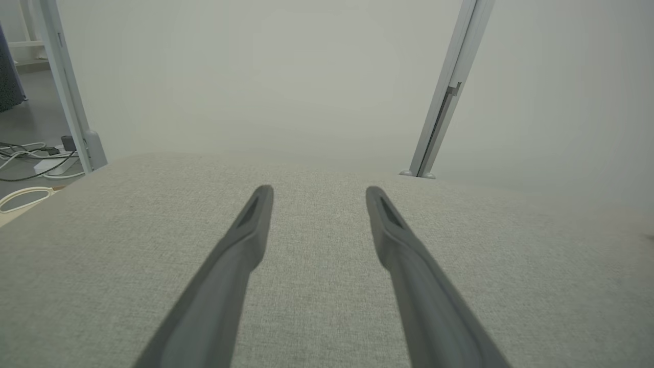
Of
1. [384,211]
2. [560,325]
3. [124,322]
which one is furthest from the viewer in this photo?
[560,325]

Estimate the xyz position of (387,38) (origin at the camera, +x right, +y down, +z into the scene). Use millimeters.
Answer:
(142, -331, 585)

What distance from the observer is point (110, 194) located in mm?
305

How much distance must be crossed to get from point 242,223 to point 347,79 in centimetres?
61.4

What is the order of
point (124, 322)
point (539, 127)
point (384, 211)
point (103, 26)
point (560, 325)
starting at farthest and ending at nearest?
point (539, 127) → point (103, 26) → point (560, 325) → point (124, 322) → point (384, 211)

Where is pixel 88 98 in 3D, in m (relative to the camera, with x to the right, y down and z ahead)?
(-0.682, -0.228, 0.682)

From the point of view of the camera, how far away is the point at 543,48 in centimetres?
57.6

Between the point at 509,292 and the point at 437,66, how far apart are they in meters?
0.55

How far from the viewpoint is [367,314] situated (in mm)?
200

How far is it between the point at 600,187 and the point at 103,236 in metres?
1.20

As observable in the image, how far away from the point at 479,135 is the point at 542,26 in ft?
0.92

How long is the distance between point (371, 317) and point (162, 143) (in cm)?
78.8

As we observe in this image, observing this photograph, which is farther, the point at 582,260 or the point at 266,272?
the point at 582,260

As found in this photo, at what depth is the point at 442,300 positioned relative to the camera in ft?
0.20

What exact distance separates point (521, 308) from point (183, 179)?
16.52 inches

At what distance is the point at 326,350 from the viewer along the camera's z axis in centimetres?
17.5

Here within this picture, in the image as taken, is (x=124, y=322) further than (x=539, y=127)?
No

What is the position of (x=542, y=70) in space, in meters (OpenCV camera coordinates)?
(0.536, -0.268, 0.600)

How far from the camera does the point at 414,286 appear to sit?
2.59 inches

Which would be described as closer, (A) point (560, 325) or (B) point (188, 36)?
(A) point (560, 325)

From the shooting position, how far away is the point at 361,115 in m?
0.68

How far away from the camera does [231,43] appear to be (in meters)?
0.60

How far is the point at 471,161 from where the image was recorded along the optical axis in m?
0.73
